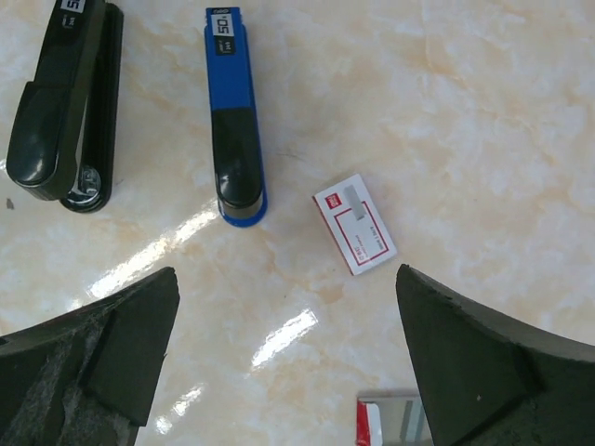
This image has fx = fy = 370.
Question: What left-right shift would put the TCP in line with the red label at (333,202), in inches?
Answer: right by 1.2 inches

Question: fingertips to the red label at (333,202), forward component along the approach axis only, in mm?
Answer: 109 millimetres

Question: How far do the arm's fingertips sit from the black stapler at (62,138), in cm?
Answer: 15.9 centimetres

